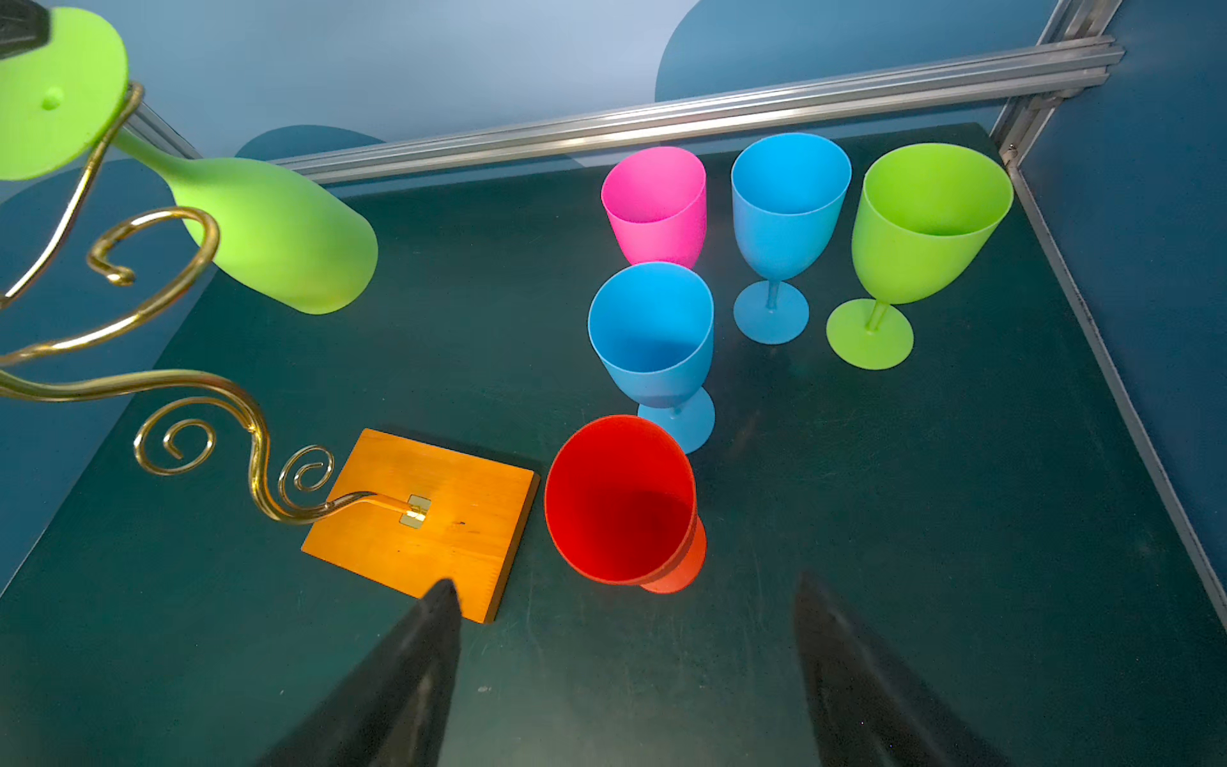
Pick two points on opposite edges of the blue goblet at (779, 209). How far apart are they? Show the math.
Actual size ≈ 18.1 cm
Endpoints: (743, 332), (803, 133)
Size in pixels = √((803 - 743)² + (332 - 133)²) = 208 px
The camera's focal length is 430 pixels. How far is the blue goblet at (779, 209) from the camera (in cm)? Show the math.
Depth = focal length · actual size / size in pixels = 430 · 18.1 / 208 = 37.4 cm
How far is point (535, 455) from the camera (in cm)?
43.1
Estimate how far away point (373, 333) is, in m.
0.561
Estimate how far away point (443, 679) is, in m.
0.088
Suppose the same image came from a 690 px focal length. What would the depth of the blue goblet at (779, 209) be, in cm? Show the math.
Depth = focal length · actual size / size in pixels = 690 · 18.1 / 208 = 60.0 cm
